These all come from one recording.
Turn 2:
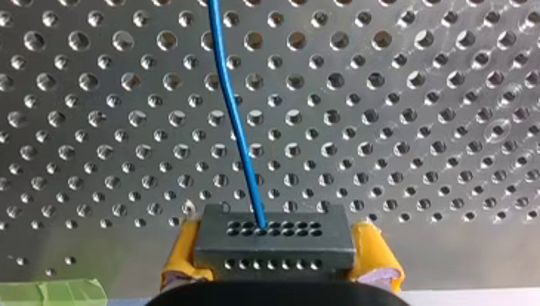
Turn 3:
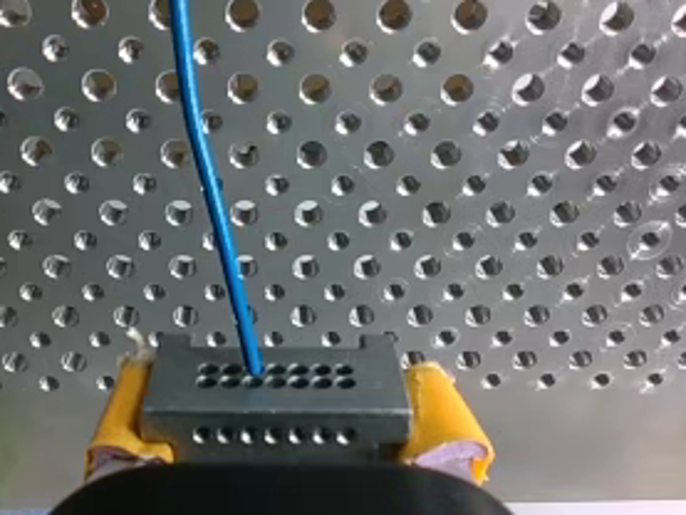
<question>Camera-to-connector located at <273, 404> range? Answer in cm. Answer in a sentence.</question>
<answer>The camera is separated from the connector located at <273, 404> by 11.5 cm.</answer>
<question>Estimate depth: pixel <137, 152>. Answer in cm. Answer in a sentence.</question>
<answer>The z-distance from the camera to pixel <137, 152> is 21.5 cm.</answer>
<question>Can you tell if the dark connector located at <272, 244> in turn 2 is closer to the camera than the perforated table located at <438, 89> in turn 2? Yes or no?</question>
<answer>yes</answer>
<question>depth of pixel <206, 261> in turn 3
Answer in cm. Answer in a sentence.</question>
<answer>The depth of pixel <206, 261> in turn 3 is 23.8 cm.</answer>
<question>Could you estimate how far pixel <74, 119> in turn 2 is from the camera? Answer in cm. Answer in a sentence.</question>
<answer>In camera coordinates, pixel <74, 119> in turn 2 has a depth of 22.9 cm.</answer>
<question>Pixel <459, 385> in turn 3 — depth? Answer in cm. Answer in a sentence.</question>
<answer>The distance between the lens and pixel <459, 385> in turn 3 is 27.9 cm.</answer>
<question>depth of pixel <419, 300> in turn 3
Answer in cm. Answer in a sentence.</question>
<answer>The distance between the lens and pixel <419, 300> in turn 3 is 25.5 cm.</answer>
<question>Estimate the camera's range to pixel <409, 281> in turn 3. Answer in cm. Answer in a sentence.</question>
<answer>The depth of pixel <409, 281> in turn 3 is 25.0 cm.</answer>
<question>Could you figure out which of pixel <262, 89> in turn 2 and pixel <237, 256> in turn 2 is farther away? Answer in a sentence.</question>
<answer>Comparing pixel <262, 89> in turn 2 with pixel <237, 256> in turn 2, the object at greater depth is pixel <262, 89> in turn 2.</answer>
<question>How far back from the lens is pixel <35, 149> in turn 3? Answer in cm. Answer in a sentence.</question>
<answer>Judging by eye, pixel <35, 149> in turn 3 is 21.4 cm from the camera.</answer>
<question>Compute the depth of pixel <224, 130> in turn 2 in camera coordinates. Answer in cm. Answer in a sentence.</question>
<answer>Pixel <224, 130> in turn 2 lies at roughly 23.5 cm from the camera.</answer>
